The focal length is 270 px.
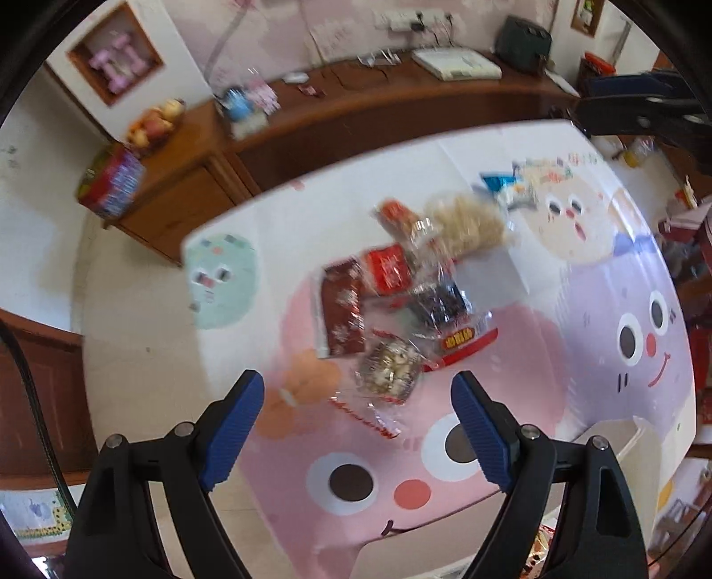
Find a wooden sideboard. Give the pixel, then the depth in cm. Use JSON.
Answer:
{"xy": [356, 116], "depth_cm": 80.4}

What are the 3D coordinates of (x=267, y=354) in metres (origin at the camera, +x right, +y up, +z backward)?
(-0.083, -0.051, -0.252)

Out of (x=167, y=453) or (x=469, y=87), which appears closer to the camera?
(x=167, y=453)

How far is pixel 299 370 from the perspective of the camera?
0.803ft

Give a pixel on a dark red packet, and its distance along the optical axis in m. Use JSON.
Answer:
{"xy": [340, 311], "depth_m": 0.233}

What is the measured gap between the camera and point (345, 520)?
0.202 m

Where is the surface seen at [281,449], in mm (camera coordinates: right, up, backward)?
(-69, -140, -227)

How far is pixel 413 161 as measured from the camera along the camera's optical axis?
292 mm

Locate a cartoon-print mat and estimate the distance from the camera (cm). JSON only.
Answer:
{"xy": [556, 356], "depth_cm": 21.8}

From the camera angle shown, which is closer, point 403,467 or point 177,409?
point 403,467

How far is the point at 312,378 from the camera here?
0.242 meters

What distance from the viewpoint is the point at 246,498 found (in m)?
0.787

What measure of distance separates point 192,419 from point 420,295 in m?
1.080

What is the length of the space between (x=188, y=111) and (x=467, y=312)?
44.98 inches

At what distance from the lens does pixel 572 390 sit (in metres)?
0.206

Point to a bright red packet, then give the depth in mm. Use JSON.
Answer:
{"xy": [387, 267], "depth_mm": 223}

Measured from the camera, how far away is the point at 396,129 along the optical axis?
923 mm

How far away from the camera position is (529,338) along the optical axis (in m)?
0.227

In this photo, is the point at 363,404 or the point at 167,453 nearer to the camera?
the point at 167,453

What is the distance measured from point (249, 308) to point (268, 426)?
4.70 inches

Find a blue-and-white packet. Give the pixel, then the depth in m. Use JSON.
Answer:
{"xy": [512, 187], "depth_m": 0.238}

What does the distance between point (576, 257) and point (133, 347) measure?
156.8 centimetres
